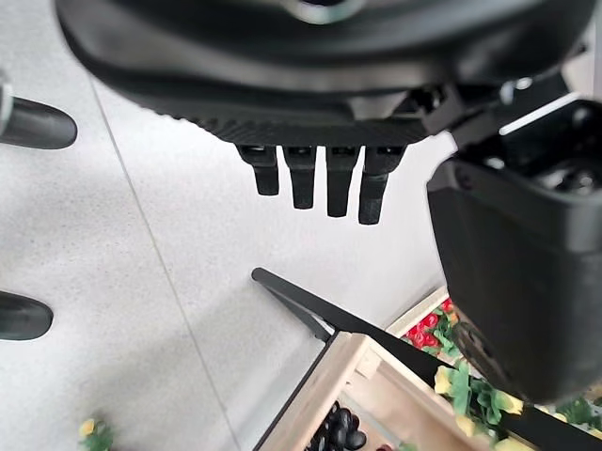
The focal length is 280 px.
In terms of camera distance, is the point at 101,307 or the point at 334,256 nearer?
the point at 101,307

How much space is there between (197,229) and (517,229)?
60.4 centimetres

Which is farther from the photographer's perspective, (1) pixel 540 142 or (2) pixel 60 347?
(2) pixel 60 347

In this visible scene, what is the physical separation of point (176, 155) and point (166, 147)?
2.1cm

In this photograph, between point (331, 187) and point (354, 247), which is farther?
point (354, 247)

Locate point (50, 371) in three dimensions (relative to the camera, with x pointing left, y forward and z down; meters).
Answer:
(0.449, 0.477, 0.232)

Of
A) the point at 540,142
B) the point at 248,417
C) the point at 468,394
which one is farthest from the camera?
the point at 248,417

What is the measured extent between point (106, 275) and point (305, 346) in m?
0.516

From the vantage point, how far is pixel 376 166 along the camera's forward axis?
0.141 meters

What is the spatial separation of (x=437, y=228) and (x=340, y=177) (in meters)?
0.075

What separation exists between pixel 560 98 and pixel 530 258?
0.107 ft

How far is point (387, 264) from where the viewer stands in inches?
39.71

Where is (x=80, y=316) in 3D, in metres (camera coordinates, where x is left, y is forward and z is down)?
(0.408, 0.495, 0.141)

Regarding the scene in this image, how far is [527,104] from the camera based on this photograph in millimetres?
58

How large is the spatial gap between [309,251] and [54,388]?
1.867ft

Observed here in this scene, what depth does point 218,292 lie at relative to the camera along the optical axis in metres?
0.634

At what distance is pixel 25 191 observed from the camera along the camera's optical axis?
17.26 inches

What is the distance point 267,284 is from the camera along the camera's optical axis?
0.610 meters

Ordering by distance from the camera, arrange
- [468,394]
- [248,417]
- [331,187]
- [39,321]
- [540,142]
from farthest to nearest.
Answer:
[248,417] > [39,321] > [468,394] > [331,187] > [540,142]

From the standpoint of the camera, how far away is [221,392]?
66.4 centimetres

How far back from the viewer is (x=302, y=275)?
30.36 inches

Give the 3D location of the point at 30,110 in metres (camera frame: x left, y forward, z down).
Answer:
(0.401, 0.396, -0.176)

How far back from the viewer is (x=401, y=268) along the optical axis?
1065 mm
